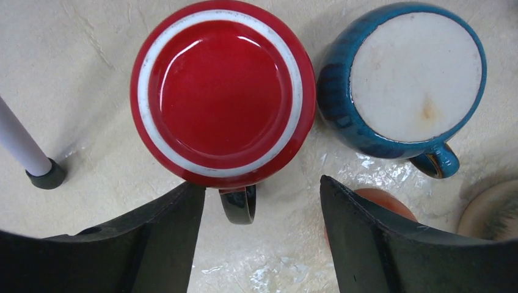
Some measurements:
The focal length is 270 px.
> If this picture were rotated 180 degrees, would the red mug at (222, 91) end up to the right or left of the blue mug at (404, 79)?
Right
> Would tapping the cream dish at (495, 210) from the right move it closer to the middle of the image?
Yes
> If the red mug at (222, 91) stays put and the blue mug at (404, 79) is nudged so they touch, which way is the blue mug at (404, 79) nudged, right or left, as the camera sees it?
Left
> Scanning the photo from its left edge to its right, does the centre come before or after the cream dish at (495, 210)?
Before
